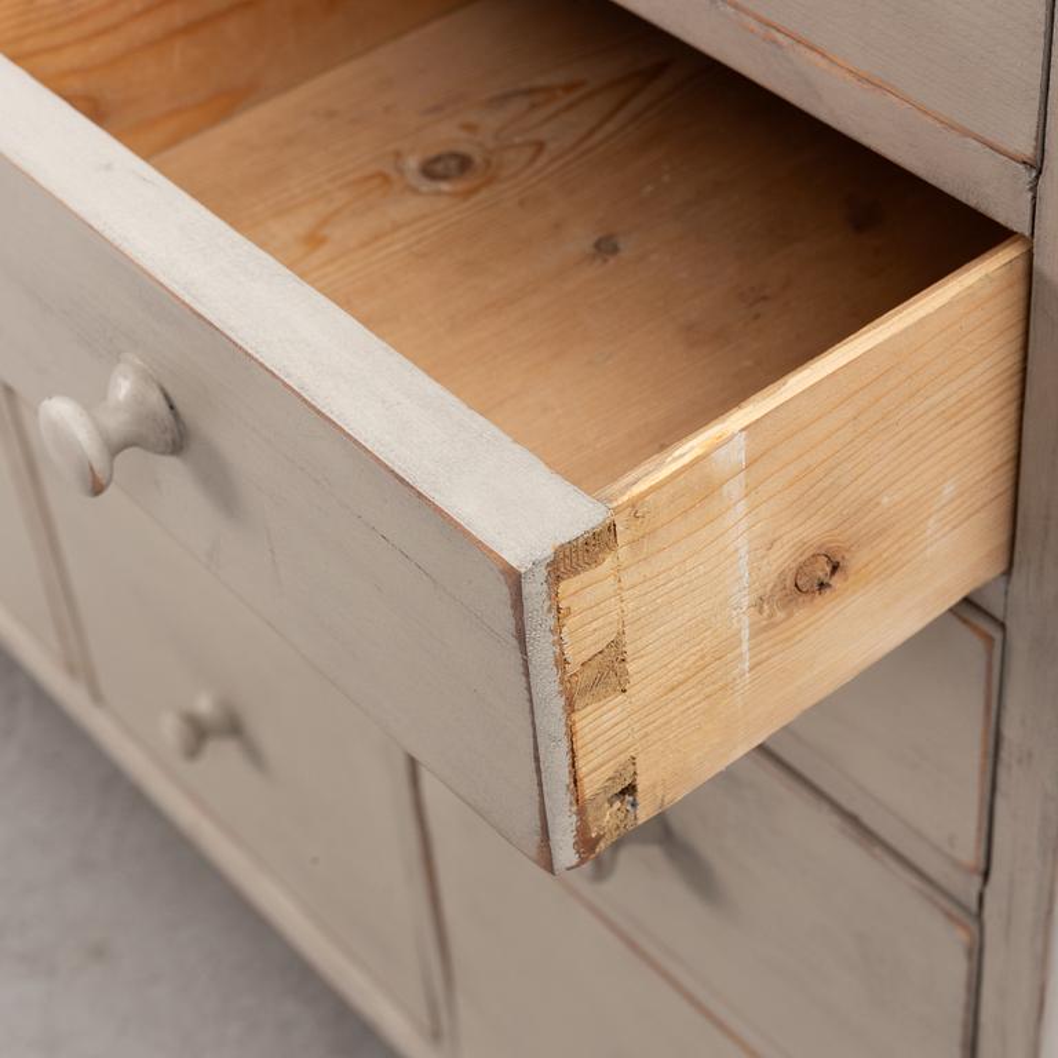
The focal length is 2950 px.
Based on the photo, the length of the white painted knob at <109, 427> is estimated at 4.5 cm.
From the lens, the white painted knob at <109, 427> is about 101.9 cm away.
Measured along its longest side, the closed drawer at <265, 750> is about 36.7 cm.
In this image, the depth of the light wooden board at <785, 524> is roughly 93.8 cm.
The Euclidean distance from the white painted knob at <109, 427> to the light wooden board at <785, 524> measures 24.3 cm.
